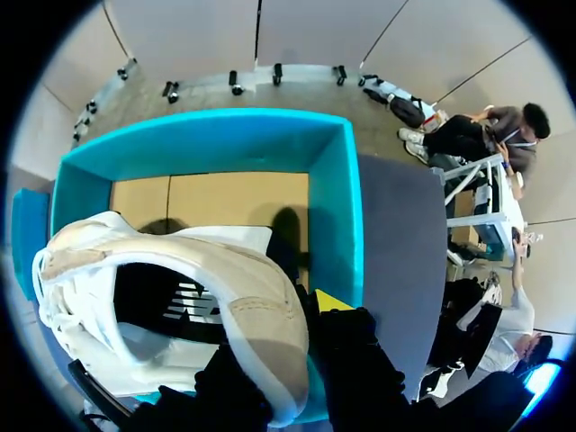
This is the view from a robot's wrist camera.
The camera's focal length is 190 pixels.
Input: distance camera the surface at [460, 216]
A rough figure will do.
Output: 77 cm
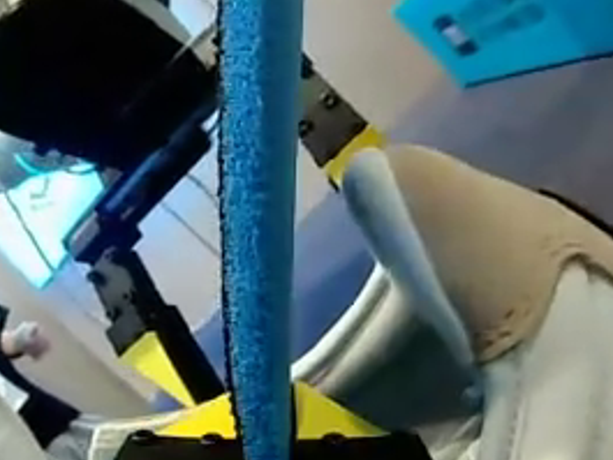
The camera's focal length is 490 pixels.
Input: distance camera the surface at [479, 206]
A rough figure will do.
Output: 9 cm
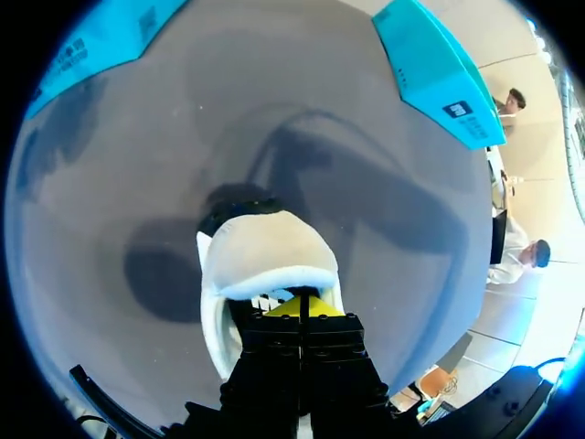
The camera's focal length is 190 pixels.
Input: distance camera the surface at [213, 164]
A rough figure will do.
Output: 15 cm
